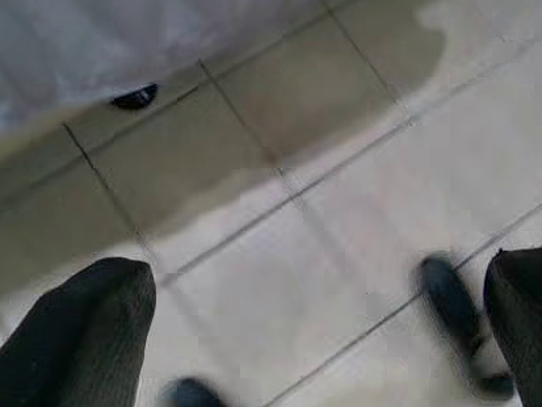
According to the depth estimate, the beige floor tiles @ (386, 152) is 68.6 centimeters from the camera.
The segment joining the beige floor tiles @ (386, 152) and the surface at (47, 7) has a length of 45.8 centimeters.
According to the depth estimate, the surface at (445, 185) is 68.2 centimeters from the camera.
